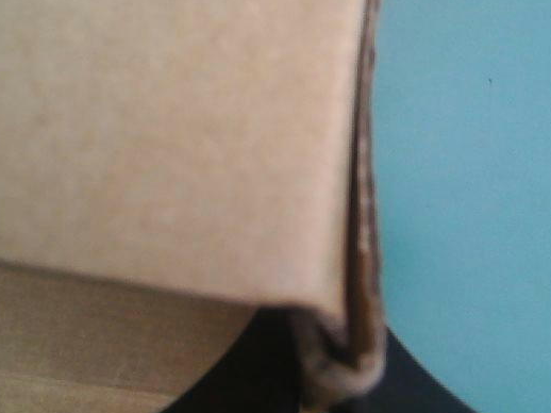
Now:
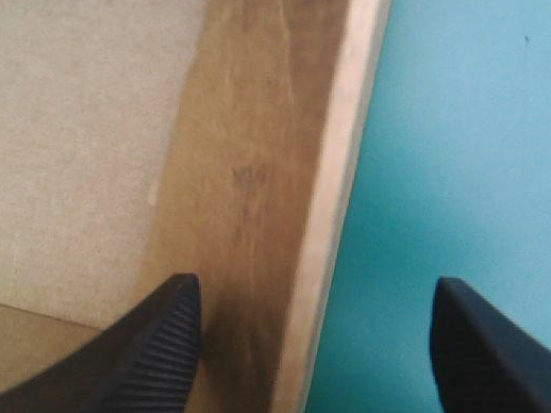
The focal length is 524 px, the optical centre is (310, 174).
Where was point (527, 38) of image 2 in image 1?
[491, 83]
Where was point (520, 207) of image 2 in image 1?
[489, 208]
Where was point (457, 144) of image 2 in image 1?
[442, 160]
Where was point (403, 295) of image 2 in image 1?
[402, 278]
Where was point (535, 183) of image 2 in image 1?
[500, 190]
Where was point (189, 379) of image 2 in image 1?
on the gripper
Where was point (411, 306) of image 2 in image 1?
[408, 287]
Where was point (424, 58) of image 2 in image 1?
[417, 95]
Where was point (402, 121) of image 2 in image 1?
[400, 143]
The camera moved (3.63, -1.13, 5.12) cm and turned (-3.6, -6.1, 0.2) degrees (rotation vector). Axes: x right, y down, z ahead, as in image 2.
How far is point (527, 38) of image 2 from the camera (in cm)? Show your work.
Same point in image 1: (491, 83)
Lens distortion: small
Corrected for the turn = (491, 83) rotated by (3.6, 6.1, -0.2) degrees = (559, 43)
Disparity in x = 559 - 527 = 32 px
Pixels from centre = 559 - 310 = 249 px
Depth = (focal length · move right - pixels from centre · move ahead) / disparity = (524 · 3.63 - 249 · 5.12) / 32 = (1902.12 - 1274.88) / 32 = 627.24 / 32 = 19.6 cm
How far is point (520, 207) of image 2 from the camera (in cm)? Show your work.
Same point in image 1: (489, 208)
Lens distortion: small
Corrected for the turn = (489, 208) rotated by (3.6, 6.1, -0.2) degrees = (554, 175)
Disparity in x = 554 - 520 = 34 px
Pixels from centre = 554 - 310 = 244 px
Depth = (focal length · move right - pixels from centre · move ahead) / disparity = (524 · 3.63 - 244 · 5.12) / 34 = (1902.12 - 1249.28) / 34 = 652.84 / 34 = 19.2 cm
